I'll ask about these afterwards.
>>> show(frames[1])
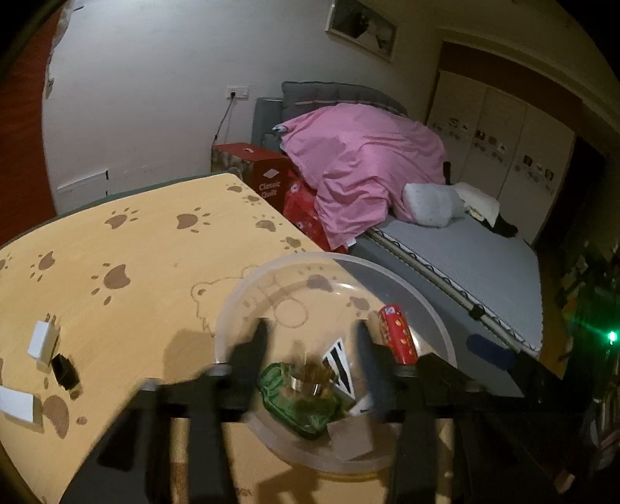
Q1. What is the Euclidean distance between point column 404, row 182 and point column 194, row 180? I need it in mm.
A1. The distance is about 1080 mm.

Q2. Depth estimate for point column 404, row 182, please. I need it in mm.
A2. Maybe 1168 mm.

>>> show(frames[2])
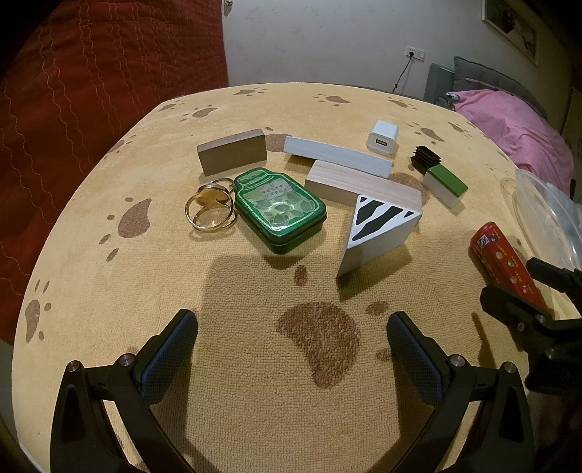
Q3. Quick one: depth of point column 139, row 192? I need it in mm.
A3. Somewhere near 174 mm.

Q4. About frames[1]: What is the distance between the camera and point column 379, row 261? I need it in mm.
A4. I'd estimate 1100 mm.

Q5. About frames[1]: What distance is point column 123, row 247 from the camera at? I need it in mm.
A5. It's roughly 252 mm from the lens.

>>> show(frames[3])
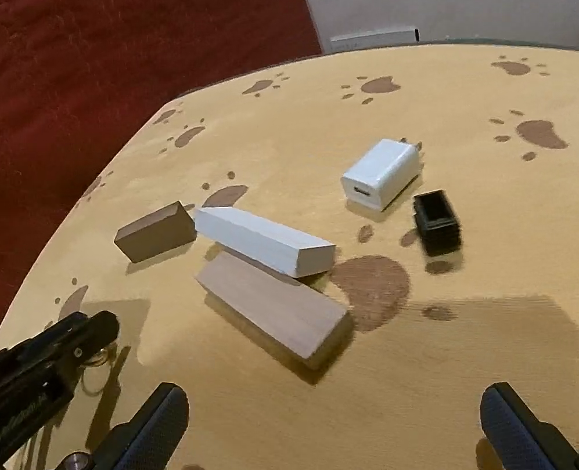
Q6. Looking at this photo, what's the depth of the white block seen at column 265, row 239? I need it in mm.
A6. It's 181 mm away.

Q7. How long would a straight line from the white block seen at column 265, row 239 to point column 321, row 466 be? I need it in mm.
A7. Estimated: 110 mm.

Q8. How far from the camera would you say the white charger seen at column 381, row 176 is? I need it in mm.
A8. 196 mm, roughly.

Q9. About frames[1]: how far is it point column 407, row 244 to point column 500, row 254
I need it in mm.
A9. Just about 859 mm.

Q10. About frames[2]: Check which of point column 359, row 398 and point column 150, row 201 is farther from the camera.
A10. Point column 150, row 201 is more distant.

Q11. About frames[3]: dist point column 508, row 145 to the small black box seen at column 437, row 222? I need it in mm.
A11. Roughly 115 mm in a straight line.

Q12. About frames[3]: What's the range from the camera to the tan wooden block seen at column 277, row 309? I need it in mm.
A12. It's roughly 165 mm from the lens.

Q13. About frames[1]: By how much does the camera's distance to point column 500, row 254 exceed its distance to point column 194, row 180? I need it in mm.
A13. Close to 819 mm.

